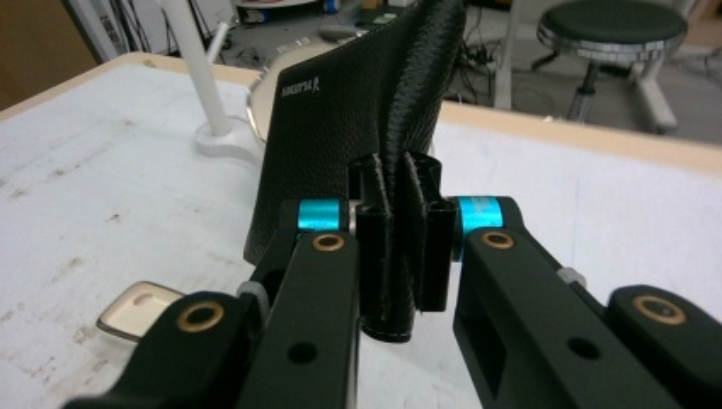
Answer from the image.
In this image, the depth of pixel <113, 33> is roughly 1.983 meters.
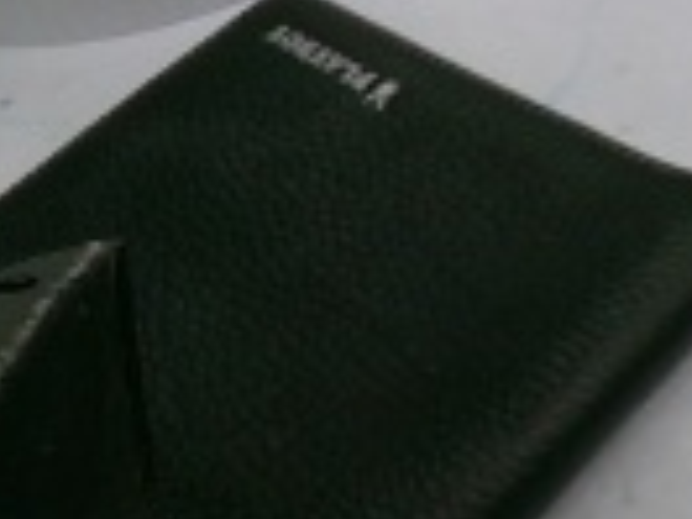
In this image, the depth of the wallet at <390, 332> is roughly 0.163 meters.
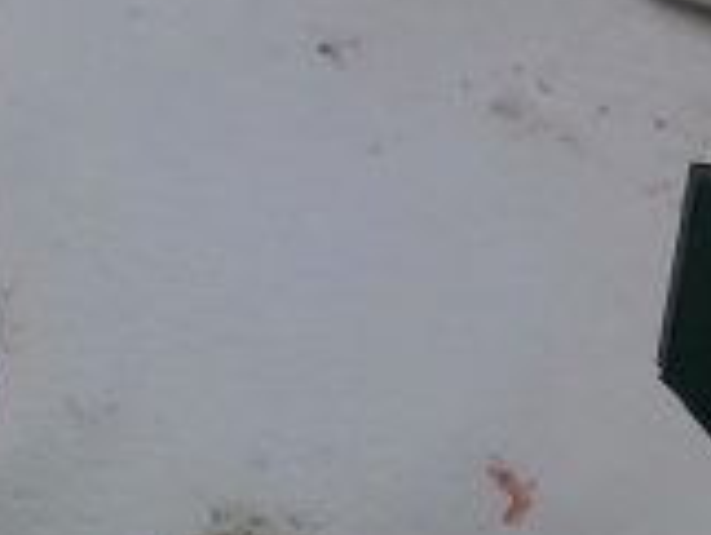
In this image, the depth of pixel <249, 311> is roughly 0.201 meters.
